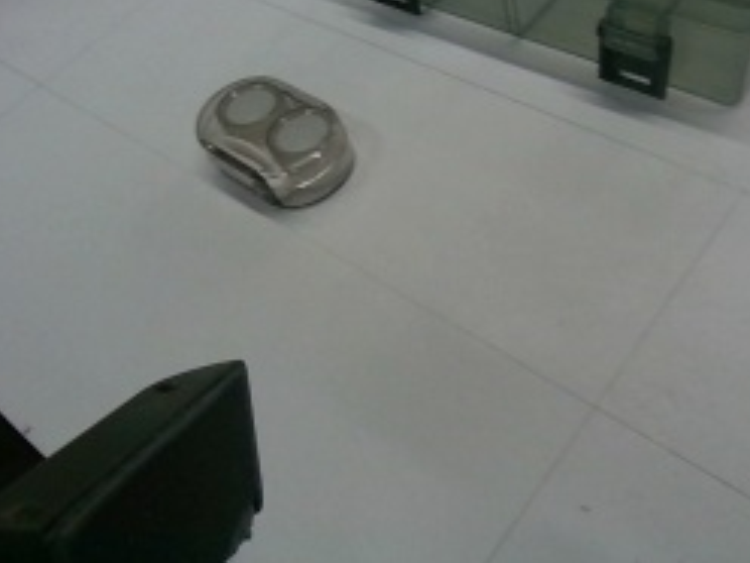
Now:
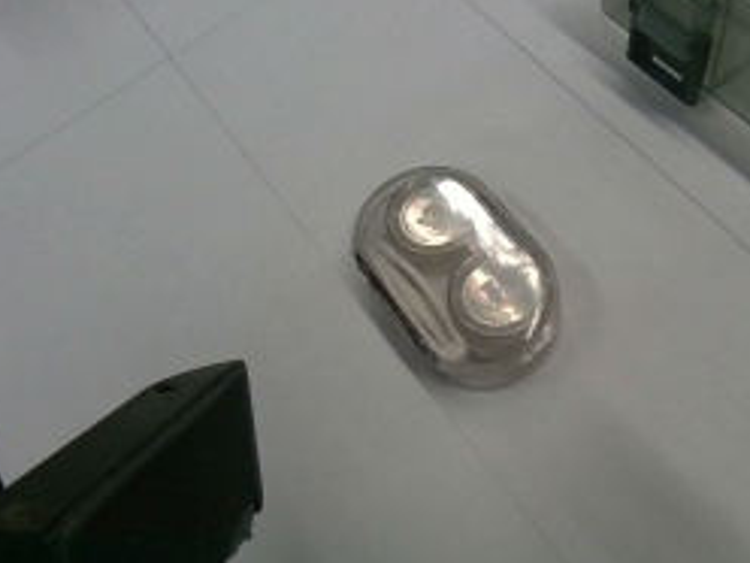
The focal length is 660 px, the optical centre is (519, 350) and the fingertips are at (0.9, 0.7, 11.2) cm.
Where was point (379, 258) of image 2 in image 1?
[219, 141]
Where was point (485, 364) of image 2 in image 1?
[306, 185]
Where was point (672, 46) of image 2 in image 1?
out of view
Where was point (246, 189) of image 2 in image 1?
[116, 145]
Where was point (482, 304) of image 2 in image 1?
[292, 142]
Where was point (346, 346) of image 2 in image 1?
[210, 213]
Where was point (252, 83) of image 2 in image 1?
[107, 84]
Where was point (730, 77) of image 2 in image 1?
out of view
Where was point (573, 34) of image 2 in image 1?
out of view
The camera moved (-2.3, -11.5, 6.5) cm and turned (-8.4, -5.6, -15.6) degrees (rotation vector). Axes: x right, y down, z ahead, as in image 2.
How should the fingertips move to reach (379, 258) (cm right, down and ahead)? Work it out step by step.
Match in image 1: (219, 141)
Lens distortion: small
Without the rotation = (219, 141) rotated by (8.4, 5.6, 15.6) degrees = (357, -29)
Shift in y = -29 - 258 = -287 px
Pixels from centre = -29 - 350 = -379 px
Depth = (focal length * move down - pixels from centre * move ahead) / shift = (660 * (-11.5) - (-379) * 6.5) / (-287) = (-7590 - (-2463.5)) / (-287) = -5126.5 / (-287) = 17.9 cm
Right of the camera = (x - centre x) * depth / focal length = (379 - 519) * 17.9 / 660 = -3.8 cm
Down from the camera = (y - centre y) * depth / focal length = (258 - 350) * 17.9 / 660 = -2.5 cm
From the fingertips = (right, down, depth) - fingertips = (-3.8, -2.5, 17.9) - (0.9, 0.7, 11.2) = (-4.7, -3.2, 6.7) cm
Is that point where the fingertips would close? no
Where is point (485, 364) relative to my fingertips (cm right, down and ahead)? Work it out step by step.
Match in image 1: (306, 185)
Lens distortion: small
Without the rotation = (306, 185) rotated by (8.4, 5.6, 15.6) degrees = (432, 39)
Shift in y = 39 - 364 = -325 px
Pixels from centre = 39 - 350 = -311 px
Depth = (focal length * move down - pixels from centre * move ahead) / shift = (660 * (-11.5) - (-311) * 6.5) / (-325) = (-7590 - (-2021.5)) / (-325) = -5568.5 / (-325) = 17.1 cm
Right of the camera = (x - centre x) * depth / focal length = (485 - 519) * 17.1 / 660 = -0.9 cm
Down from the camera = (y - centre y) * depth / focal length = (364 - 350) * 17.1 / 660 = 0.4 cm
From the fingertips = (right, down, depth) - fingertips = (-0.9, 0.4, 17.1) - (0.9, 0.7, 11.2) = (-1.8, -0.3, 5.9) cm
Is that point where the fingertips would close? no
